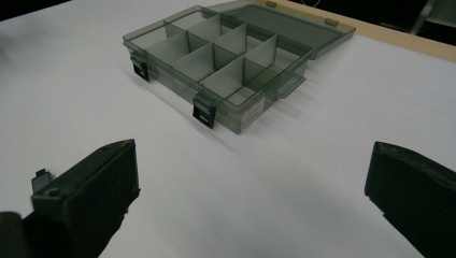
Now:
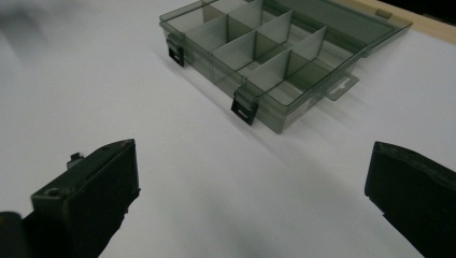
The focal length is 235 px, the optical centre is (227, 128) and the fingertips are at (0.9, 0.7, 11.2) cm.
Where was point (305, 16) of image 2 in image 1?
[259, 28]
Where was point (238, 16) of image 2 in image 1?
[196, 31]
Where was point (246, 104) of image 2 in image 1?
[205, 109]
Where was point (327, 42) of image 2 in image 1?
[280, 49]
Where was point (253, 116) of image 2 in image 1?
[212, 120]
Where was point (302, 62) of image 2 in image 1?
[259, 69]
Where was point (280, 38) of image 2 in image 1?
[238, 49]
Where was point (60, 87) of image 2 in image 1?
[28, 108]
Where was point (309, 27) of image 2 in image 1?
[264, 37]
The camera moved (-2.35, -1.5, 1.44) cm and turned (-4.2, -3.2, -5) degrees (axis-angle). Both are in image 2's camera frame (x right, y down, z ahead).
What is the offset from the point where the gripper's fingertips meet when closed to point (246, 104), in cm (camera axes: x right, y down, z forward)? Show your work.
In image 1: (205, 109)
Lens distortion: small
With the camera's turn undone = (205, 109) rotated by (4.2, 3.2, 5) degrees = (221, 90)
Parallax in x = 221 - 246 = -25 px
Pixels from centre = 221 - 227 = -6 px
Depth = (focal length * move right - pixels from centre * move ahead) / parallax = (235 * (-2.35) - (-6) * 1.44) / (-25) = (-552.25 - (-8.64)) / (-25) = -543.61 / (-25) = 21.7 cm
Right of the camera = (x - centre x) * depth / focal length = (246 - 227) * 21.7 / 235 = 1.8 cm
Down from the camera = (y - centre y) * depth / focal length = (104 - 128) * 21.7 / 235 = -2.2 cm
Offset = (right, down, depth) - fingertips = (1.8, -2.2, 21.7) - (0.9, 0.7, 11.2) = (0.9, -2.9, 10.5) cm
Would closing now pinch that exact spot? no
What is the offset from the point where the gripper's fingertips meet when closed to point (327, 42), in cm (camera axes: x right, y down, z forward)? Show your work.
In image 1: (280, 49)
Lens distortion: small
With the camera's turn undone = (280, 49) rotated by (4.2, 3.2, 5) degrees = (303, 34)
Parallax in x = 303 - 327 = -24 px
Pixels from centre = 303 - 227 = 76 px
Depth = (focal length * move right - pixels from centre * move ahead) / parallax = (235 * (-2.35) - 76 * 1.44) / (-24) = (-552.25 - 109.44) / (-24) = -661.69 / (-24) = 27.6 cm
Right of the camera: about 11.8 cm
Down from the camera: about -10.2 cm
Offset = (right, down, depth) - fingertips = (11.8, -10.2, 27.6) - (0.9, 0.7, 11.2) = (10.9, -10.9, 16.4) cm
Would closing now pinch that exact spot? no
